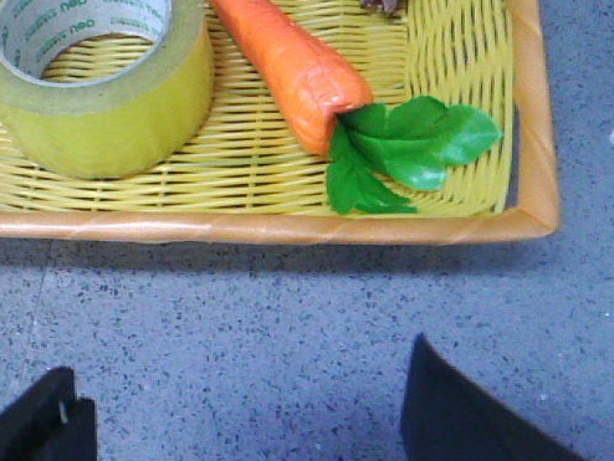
hmm, the tape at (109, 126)... left of my hand or right?
Options: left | right
left

hmm, the carrot... left of my hand or right?
Options: left | right
right

how far ahead along the gripper direction is the carrot
Options: 0.181 metres | 1.617 metres | 0.779 metres | 0.375 metres
0.181 metres

